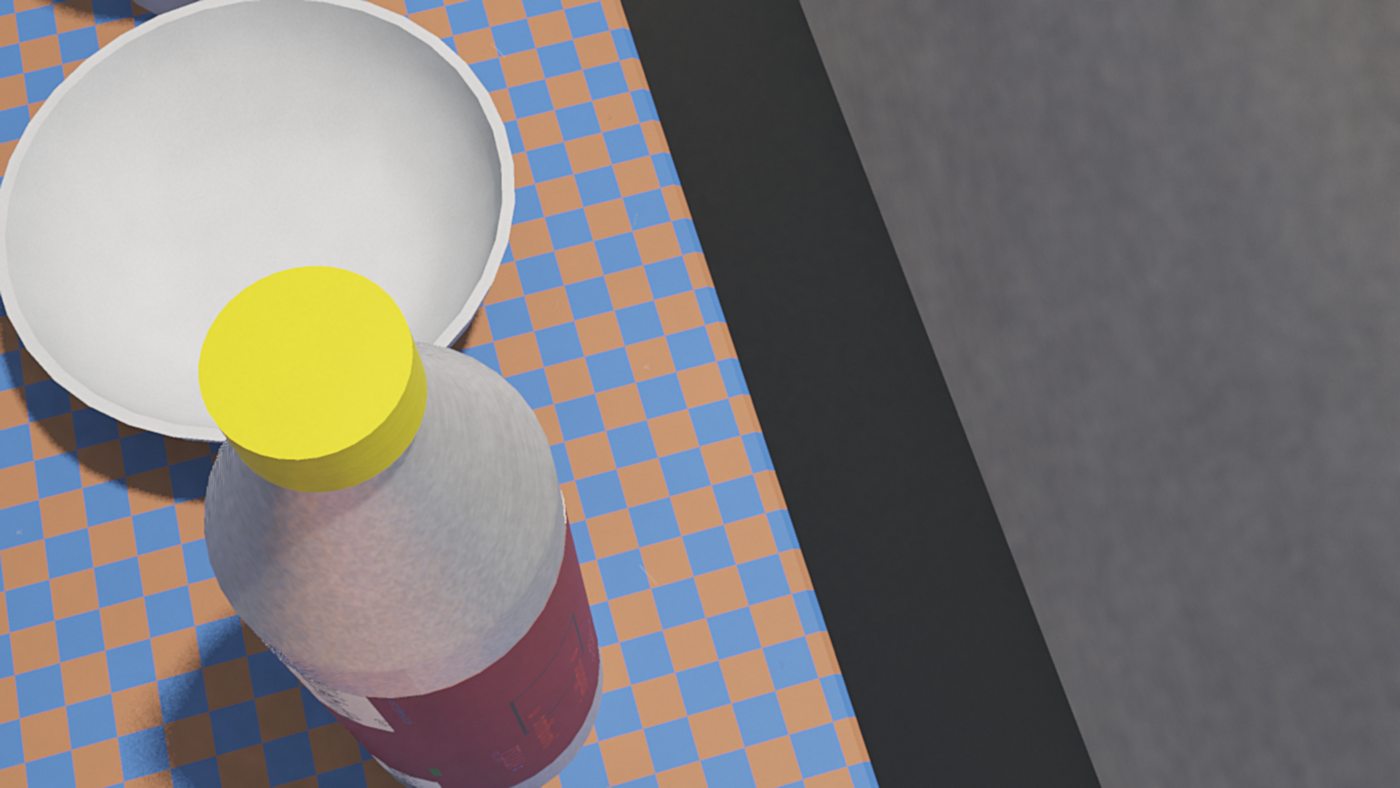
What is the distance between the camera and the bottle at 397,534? About 24.8 cm
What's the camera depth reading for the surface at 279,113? About 45.0 cm
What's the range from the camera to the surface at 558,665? About 32.2 cm
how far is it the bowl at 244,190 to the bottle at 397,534 About 22.9 cm
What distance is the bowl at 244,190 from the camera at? About 44.8 cm
